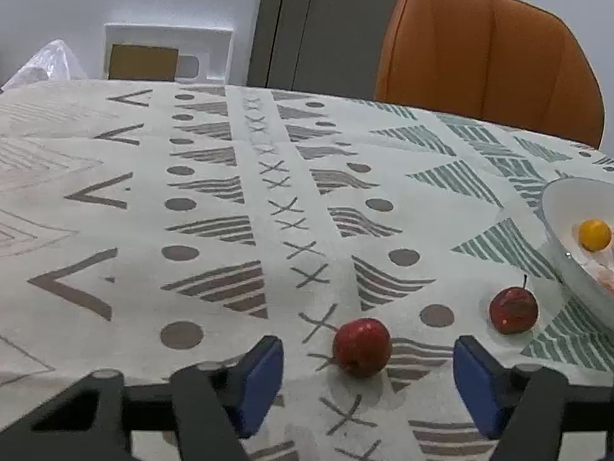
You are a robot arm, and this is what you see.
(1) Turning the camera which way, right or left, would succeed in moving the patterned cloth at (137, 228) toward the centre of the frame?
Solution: left
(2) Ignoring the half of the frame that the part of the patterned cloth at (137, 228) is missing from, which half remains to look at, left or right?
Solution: left
